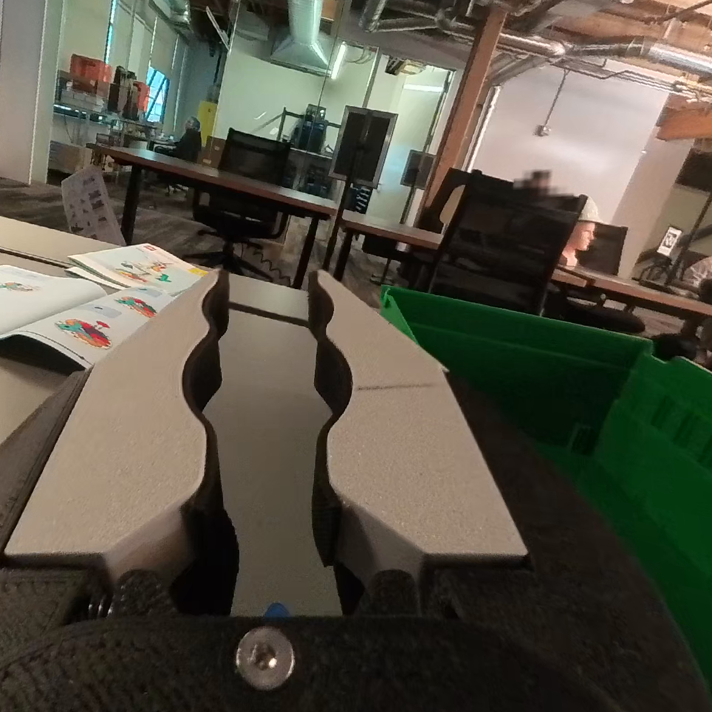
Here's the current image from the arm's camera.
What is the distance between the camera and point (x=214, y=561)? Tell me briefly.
Depth: 219 mm.
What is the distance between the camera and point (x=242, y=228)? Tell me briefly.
Depth: 2918 mm.
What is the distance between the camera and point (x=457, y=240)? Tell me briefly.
Depth: 2081 mm.
